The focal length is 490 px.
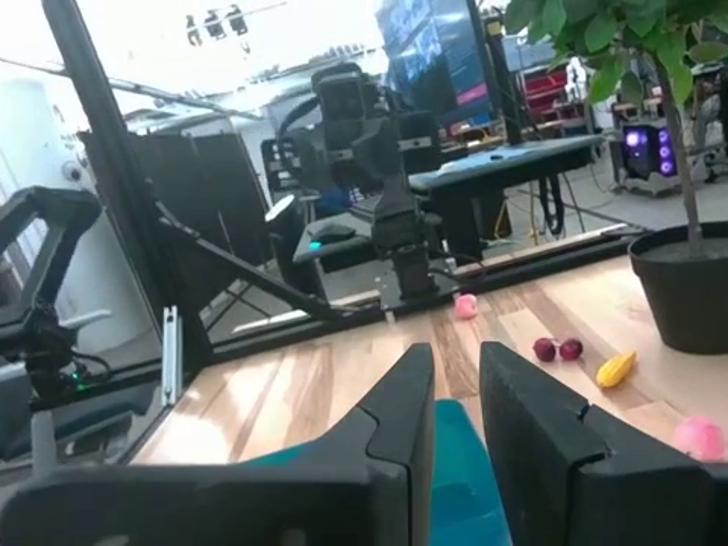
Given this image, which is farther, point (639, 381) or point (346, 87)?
point (346, 87)

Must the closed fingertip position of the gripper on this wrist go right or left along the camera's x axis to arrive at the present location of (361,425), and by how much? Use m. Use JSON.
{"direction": "left", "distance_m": 0.021}

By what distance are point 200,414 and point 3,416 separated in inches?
51.42

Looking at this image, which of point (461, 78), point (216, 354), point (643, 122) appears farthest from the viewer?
point (643, 122)

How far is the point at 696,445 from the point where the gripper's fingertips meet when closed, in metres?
0.30

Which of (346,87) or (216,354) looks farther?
(216,354)

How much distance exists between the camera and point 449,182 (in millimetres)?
1123

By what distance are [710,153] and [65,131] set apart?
5.20 m

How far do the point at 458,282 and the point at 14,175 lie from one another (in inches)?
149.35

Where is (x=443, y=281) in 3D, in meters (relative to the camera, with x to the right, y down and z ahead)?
(0.128, 0.013, 0.776)

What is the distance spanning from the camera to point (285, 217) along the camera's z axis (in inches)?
65.29

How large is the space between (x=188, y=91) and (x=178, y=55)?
0.28 metres

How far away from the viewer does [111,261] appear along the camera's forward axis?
152.99 inches

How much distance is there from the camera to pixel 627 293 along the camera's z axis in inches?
23.43

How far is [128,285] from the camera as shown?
12.957ft

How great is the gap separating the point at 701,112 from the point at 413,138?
4.75 metres

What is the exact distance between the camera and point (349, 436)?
0.07 metres

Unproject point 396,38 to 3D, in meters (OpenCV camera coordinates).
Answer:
(0.091, -0.645, 1.348)

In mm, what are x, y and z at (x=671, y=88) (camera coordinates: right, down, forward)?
(264, -159, 399)

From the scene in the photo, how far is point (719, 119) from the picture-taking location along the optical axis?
3978 millimetres

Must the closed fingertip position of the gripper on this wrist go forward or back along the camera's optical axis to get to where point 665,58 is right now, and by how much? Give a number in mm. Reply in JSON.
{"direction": "forward", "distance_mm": 238}

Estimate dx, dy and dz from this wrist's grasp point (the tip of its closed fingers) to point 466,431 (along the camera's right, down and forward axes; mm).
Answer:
(52, 93, 235)

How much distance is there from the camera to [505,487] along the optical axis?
0.08m

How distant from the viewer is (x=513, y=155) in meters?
1.19

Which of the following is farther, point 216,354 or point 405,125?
point 216,354

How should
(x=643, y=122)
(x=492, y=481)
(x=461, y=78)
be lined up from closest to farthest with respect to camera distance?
(x=492, y=481), (x=461, y=78), (x=643, y=122)

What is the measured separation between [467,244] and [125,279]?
345.9 cm
